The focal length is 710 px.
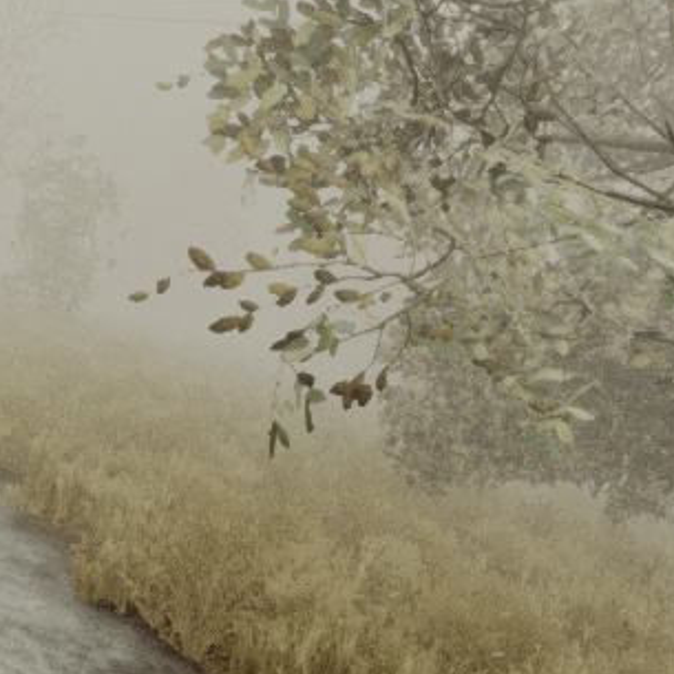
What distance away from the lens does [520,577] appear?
7.73 m

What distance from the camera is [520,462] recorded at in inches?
402

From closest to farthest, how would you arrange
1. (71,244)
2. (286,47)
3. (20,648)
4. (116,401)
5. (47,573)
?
(20,648), (286,47), (47,573), (116,401), (71,244)

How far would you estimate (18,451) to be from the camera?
20.9 feet

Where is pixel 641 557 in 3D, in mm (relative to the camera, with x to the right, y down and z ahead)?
(3387, 2402, 9188)

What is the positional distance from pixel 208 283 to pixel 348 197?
0.87 meters

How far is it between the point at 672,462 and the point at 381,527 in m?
4.15

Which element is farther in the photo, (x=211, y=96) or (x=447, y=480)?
(x=447, y=480)

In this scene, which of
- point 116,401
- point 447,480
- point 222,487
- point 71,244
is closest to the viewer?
point 222,487

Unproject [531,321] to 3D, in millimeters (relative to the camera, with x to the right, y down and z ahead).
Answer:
(1492, -178, 5909)

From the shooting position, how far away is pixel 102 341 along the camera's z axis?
1591 centimetres

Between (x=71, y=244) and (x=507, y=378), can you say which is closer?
(x=507, y=378)

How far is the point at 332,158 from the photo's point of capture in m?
3.79

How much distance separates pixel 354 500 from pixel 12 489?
304cm

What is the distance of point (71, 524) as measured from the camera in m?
5.44

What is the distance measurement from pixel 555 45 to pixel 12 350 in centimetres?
945

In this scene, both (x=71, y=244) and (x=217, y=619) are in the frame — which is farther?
(x=71, y=244)

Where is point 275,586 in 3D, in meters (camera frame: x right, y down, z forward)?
(-0.38, 1.34, 4.19)

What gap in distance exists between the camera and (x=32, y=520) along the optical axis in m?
5.26

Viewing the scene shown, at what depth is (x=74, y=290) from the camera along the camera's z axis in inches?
798

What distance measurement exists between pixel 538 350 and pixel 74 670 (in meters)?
3.75

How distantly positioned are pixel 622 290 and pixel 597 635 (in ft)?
14.9
